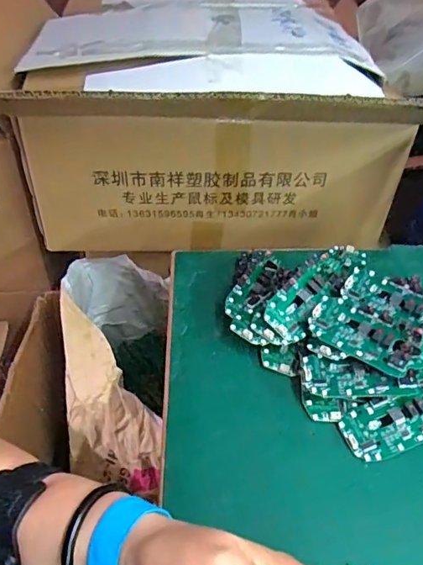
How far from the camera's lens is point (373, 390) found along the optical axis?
1.231ft

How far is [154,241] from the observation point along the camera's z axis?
0.703m

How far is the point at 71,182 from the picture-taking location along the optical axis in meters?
0.627

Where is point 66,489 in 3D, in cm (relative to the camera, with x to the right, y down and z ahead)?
(-8.4, 12.1, 27.3)

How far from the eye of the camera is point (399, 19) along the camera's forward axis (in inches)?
27.55

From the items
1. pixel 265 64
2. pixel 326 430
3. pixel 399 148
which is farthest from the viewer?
pixel 399 148

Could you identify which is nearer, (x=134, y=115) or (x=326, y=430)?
(x=326, y=430)

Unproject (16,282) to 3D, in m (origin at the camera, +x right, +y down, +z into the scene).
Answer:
(-0.339, 0.003, 0.844)

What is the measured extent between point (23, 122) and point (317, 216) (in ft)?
1.302

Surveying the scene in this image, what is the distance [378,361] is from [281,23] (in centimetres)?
49.8

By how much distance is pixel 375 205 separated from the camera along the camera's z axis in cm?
68.0

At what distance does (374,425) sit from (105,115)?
1.439ft

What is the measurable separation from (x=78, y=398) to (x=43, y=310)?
8.36 inches

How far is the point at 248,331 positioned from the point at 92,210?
0.335 meters

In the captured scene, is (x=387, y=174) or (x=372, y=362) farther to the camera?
(x=387, y=174)

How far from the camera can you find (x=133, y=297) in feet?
2.712

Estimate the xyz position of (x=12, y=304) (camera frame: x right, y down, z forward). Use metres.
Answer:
(-0.361, 0.044, 0.877)

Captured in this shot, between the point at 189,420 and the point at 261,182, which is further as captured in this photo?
the point at 261,182

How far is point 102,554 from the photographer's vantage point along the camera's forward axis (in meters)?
0.239

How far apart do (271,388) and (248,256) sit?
15.8 centimetres

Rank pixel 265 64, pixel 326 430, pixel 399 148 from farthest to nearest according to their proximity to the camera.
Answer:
pixel 399 148
pixel 265 64
pixel 326 430

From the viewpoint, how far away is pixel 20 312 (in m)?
0.895

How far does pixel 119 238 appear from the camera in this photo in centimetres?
69.6
